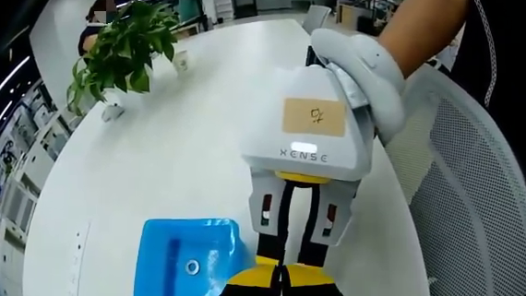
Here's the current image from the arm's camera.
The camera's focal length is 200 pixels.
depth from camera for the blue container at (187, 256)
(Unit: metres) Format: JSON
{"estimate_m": 0.212}
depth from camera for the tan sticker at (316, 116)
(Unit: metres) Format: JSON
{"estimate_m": 0.073}
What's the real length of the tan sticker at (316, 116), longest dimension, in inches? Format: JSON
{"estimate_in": 0.9}
